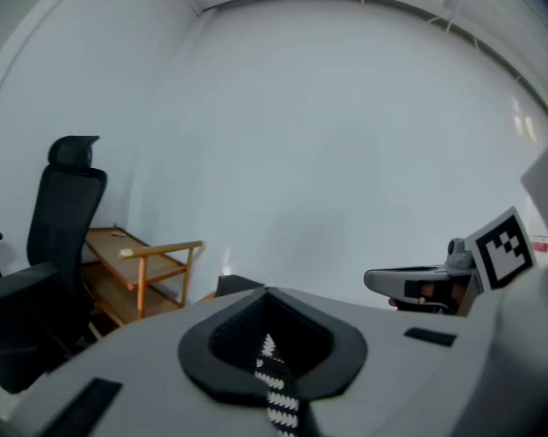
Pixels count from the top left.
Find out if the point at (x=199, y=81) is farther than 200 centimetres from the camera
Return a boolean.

False

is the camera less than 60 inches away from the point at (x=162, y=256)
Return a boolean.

True

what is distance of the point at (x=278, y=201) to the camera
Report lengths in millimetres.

Roughly 638 millimetres

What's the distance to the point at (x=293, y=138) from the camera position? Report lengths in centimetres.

Roughly 61.3 centimetres

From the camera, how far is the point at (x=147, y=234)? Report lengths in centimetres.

Roughly 77.4 centimetres

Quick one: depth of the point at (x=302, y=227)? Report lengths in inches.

Roughly 24.6 inches

